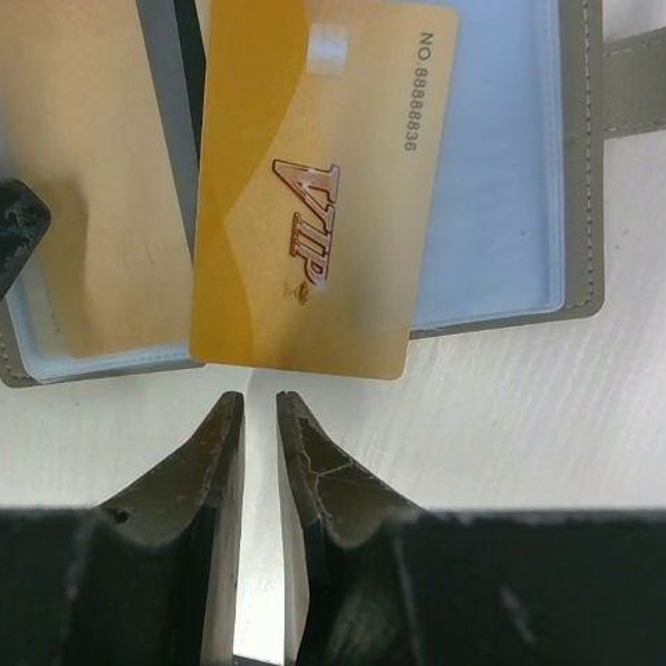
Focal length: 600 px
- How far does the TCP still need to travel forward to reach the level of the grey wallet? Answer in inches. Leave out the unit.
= 2.1
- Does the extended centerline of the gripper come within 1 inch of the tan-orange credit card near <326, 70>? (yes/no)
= No.
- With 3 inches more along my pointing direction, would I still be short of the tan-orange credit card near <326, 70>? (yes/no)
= No.
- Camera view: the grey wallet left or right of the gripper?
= right
